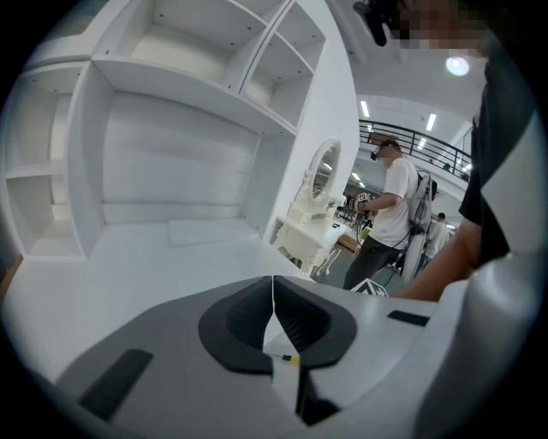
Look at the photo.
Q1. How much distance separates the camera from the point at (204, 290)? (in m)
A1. 0.29m

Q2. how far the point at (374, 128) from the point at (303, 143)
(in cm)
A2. 427cm

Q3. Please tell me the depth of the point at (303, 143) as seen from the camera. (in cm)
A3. 89cm

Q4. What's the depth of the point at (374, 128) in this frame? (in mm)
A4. 2955mm

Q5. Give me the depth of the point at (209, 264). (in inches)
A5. 15in

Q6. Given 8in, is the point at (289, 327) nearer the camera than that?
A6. yes

